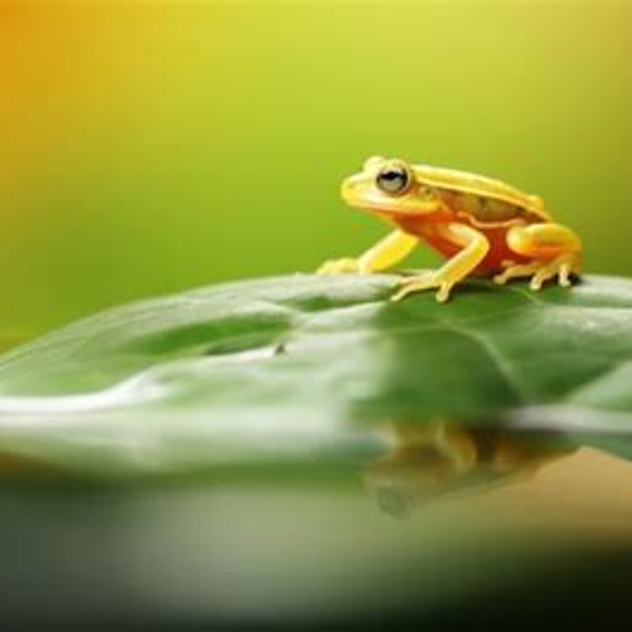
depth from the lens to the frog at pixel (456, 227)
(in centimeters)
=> 27.4 centimeters or so.
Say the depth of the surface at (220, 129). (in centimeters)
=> The camera is 30.6 centimeters from the surface at (220, 129).
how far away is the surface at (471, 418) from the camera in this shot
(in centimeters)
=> 24.4 centimeters.
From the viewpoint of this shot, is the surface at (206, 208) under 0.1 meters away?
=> No.
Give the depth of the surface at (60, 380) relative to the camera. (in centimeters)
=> 24.6 centimeters, roughly.
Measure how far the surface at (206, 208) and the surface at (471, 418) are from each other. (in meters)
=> I get 0.073 meters.
